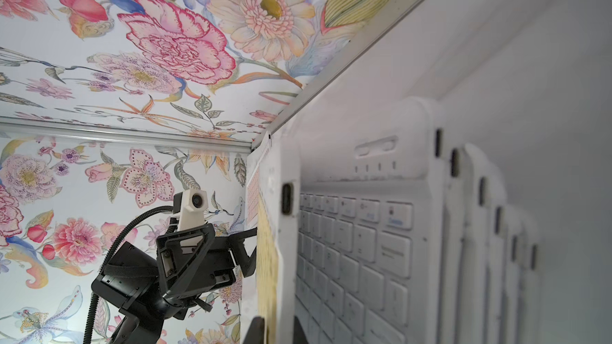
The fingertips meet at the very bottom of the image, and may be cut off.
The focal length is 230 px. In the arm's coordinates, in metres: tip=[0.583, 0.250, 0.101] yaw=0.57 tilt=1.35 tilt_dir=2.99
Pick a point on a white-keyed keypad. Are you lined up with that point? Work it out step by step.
White-keyed keypad: pixel (350, 257)
Going straight down, the gripper lands at: (363, 323)
Gap right in the image ≈ -0.006 m
Gap up in the image ≈ 0.028 m
Image right, in the arm's axes = (cos(yaw), sin(yaw)) = (cos(0.57), sin(0.57)) = (0.842, 0.540)
Image up, in the arm's axes = (-sin(yaw), cos(yaw)) = (-0.540, 0.842)
Move = gap right * image right + gap up * image up = -0.006 * (0.842, 0.540) + 0.028 * (-0.540, 0.842) = (-0.020, 0.020) m
Target = tip + move = (0.583, 0.250) + (-0.020, 0.020) = (0.563, 0.270) m
Length of the move = sqrt((-0.020)^2 + 0.020^2) = 0.028 m
Lined up (within 0.02 m)? 0.028 >= 0.02, so no
